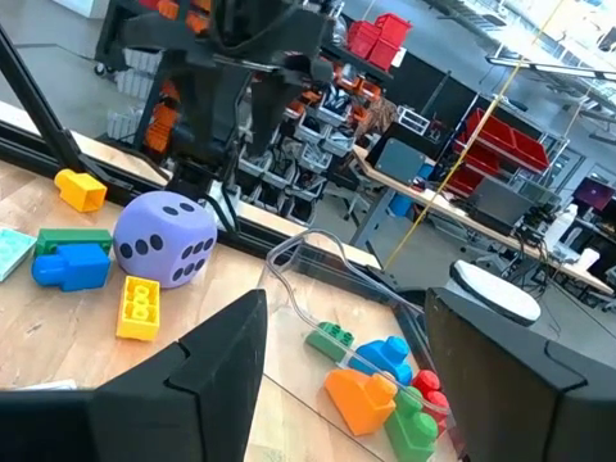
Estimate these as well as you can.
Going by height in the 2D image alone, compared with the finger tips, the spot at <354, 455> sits lower.
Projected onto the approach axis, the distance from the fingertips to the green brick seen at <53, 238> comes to 261 millimeters.
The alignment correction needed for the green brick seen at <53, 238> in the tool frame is 247 millimeters to the left and 84 millimeters down.
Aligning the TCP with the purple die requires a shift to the left.
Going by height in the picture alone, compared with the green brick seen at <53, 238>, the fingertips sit lower.
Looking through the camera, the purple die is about 413 millimeters away.
